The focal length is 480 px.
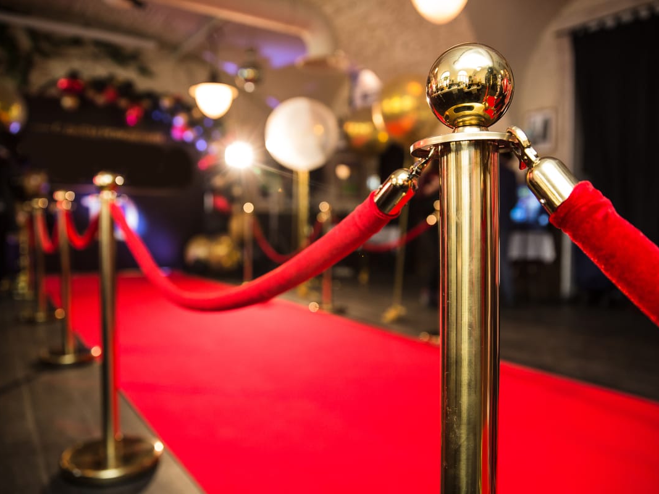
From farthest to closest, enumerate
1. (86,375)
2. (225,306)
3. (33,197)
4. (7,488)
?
(33,197), (86,375), (7,488), (225,306)

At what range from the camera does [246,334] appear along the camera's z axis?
11.7 feet

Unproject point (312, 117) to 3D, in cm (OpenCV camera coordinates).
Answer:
(-17, -131, 488)

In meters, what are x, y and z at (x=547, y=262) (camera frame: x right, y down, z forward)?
(2.73, 0.20, 5.90)

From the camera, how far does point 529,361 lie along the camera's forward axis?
293 centimetres

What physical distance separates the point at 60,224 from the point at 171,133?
643 cm

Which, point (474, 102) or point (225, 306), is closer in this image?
point (474, 102)

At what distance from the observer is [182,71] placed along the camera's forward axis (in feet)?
30.3

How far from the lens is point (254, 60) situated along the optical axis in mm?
6447

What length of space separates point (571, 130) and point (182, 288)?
5519mm

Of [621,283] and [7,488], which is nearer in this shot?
[621,283]

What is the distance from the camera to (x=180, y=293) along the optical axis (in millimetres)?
1637

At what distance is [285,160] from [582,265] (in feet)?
12.6

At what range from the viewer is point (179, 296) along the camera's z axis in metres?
1.62

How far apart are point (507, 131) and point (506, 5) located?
573 centimetres

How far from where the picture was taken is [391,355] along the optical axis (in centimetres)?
292

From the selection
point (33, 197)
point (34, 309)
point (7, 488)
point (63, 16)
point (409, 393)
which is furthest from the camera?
point (63, 16)

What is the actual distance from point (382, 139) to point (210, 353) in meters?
3.12

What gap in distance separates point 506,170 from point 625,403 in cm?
318

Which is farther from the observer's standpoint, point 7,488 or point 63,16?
point 63,16

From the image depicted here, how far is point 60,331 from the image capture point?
3.95 metres

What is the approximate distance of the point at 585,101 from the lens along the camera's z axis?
602 centimetres

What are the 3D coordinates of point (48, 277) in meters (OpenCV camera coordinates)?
(-4.27, 0.47, 7.57)
